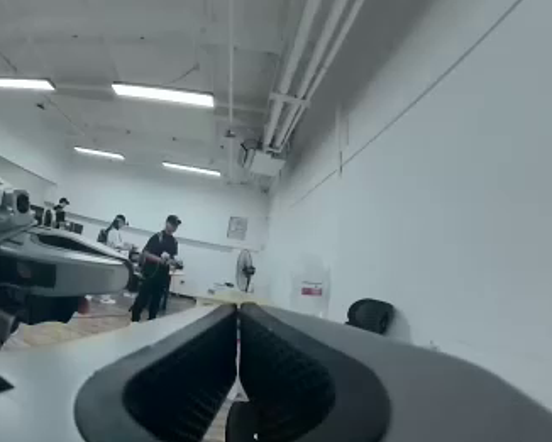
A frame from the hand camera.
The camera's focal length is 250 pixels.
farther from camera (the surface at (x=110, y=183) vs the surface at (x=397, y=109)): the surface at (x=110, y=183)
viewer distance to the surface at (x=222, y=193): 5.58 meters
the surface at (x=397, y=109)–the surface at (x=34, y=21) distance: 4.43 meters
range delta the surface at (x=34, y=21) minus the surface at (x=380, y=253): 0.44 meters
